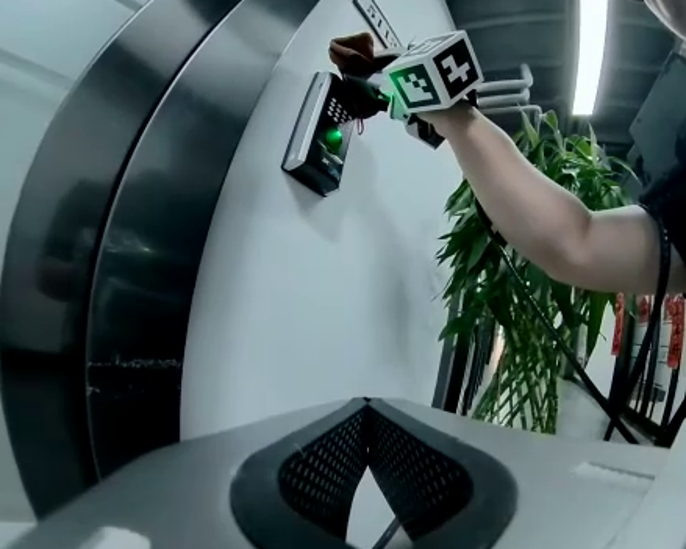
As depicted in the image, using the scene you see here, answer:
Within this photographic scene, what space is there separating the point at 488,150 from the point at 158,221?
359 millimetres

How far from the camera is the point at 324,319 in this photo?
37.5 cm

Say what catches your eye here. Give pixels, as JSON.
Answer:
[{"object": "cloth", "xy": [355, 50]}, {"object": "leafy plant", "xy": [525, 280]}]

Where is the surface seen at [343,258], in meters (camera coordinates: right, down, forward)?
(0.000, -0.027, 0.406)

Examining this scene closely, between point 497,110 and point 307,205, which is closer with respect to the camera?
point 307,205

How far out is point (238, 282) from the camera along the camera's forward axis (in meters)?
0.27

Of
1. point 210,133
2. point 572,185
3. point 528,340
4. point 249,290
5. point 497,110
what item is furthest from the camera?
point 497,110

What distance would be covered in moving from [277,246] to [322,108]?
20.9 centimetres

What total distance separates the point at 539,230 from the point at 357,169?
0.32 meters

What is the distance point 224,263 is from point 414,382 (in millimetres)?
658

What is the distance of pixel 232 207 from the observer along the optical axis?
256 millimetres

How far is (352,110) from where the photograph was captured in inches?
13.71

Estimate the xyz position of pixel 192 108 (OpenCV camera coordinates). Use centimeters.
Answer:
(-14.3, -15.6, 18.1)

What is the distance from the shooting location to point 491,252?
548 millimetres

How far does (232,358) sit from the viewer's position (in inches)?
10.16

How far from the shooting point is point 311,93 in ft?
1.04

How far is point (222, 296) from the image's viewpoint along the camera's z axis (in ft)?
0.82

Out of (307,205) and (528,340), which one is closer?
(307,205)
